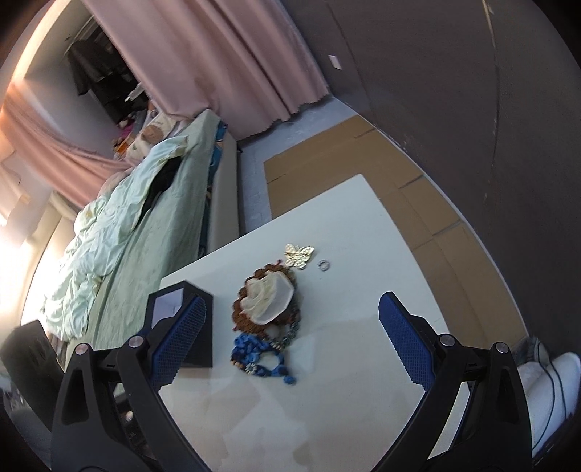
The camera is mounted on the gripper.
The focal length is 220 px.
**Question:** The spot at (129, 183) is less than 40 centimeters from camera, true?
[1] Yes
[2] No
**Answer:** 2

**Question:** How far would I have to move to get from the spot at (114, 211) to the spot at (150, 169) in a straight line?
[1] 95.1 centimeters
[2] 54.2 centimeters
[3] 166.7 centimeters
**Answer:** 2

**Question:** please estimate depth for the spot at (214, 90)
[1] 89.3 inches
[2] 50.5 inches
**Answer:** 2

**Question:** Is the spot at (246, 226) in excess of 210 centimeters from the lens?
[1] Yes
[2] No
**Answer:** 2

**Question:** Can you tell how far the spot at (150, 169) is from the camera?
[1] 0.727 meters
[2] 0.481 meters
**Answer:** 1

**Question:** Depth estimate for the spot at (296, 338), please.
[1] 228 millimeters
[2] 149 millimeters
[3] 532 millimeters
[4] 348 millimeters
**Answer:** 1

